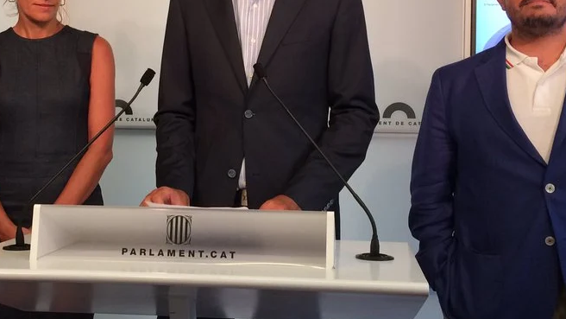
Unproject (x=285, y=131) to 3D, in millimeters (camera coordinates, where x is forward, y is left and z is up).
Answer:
(2263, -5, 68)

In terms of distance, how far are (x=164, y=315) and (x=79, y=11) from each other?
7.25ft

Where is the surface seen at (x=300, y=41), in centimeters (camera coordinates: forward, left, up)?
(229, -4, 29)

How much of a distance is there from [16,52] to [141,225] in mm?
1350

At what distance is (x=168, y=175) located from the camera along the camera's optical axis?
2.28m

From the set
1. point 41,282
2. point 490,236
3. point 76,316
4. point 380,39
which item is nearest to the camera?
point 41,282

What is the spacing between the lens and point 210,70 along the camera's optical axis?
7.60 feet

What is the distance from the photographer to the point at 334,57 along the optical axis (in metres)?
2.32

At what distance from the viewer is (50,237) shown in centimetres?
166

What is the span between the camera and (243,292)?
5.06 feet

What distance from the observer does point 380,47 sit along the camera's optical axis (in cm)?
375

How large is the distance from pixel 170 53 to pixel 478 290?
1.00 metres

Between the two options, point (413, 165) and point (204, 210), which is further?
point (413, 165)

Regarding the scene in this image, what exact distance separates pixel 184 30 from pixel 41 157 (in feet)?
2.23

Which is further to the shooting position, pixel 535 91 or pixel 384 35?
pixel 384 35

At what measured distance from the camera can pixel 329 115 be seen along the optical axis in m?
2.62

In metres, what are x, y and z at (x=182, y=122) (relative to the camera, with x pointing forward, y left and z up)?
(2.36, 0.26, 0.10)

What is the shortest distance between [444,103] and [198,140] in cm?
67

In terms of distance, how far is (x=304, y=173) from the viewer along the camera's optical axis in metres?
2.19

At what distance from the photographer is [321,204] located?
7.16ft

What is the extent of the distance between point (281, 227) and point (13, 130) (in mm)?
1406

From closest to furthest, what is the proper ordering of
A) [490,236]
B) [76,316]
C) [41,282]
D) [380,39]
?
1. [41,282]
2. [490,236]
3. [76,316]
4. [380,39]

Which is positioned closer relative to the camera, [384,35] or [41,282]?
[41,282]
